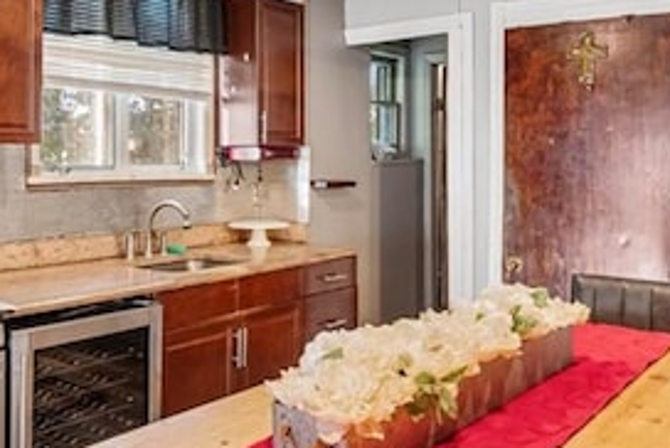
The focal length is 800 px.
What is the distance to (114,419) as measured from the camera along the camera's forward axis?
2.99m

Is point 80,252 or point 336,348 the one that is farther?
point 80,252

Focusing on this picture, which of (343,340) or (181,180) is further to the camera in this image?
(181,180)

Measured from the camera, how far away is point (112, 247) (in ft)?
12.3

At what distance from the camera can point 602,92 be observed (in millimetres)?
3958

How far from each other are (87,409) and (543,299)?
5.49 feet

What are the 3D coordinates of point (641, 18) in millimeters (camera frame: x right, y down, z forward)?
(1434, -978, 3829)

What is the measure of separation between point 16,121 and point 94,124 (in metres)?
0.74

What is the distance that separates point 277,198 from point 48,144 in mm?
1533

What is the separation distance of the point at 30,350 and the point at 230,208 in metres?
1.94

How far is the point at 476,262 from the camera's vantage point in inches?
172

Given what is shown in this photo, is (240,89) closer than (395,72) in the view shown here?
Yes

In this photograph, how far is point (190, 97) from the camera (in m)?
4.13

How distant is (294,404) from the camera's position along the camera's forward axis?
1365mm

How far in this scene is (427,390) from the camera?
4.82 ft

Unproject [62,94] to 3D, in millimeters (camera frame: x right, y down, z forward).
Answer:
(-1252, -594, 3534)

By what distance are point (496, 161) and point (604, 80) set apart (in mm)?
671

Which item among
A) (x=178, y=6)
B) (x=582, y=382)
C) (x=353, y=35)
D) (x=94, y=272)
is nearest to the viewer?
(x=582, y=382)

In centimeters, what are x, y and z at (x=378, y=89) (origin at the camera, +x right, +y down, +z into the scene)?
(30, -97, 569)

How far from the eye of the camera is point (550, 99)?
409 cm

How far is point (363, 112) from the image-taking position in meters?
5.05

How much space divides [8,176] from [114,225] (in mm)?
623

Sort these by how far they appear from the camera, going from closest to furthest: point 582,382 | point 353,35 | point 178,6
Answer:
point 582,382 < point 178,6 < point 353,35
